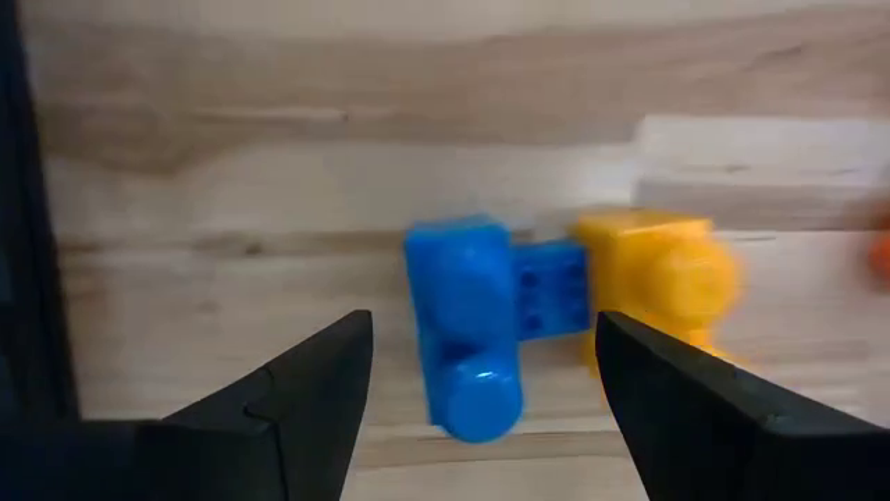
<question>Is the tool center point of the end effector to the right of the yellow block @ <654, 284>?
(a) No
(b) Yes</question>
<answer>a</answer>
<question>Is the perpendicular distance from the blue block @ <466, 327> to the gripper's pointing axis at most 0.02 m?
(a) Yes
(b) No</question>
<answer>a</answer>
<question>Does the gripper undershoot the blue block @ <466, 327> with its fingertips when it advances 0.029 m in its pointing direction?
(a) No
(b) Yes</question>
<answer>a</answer>
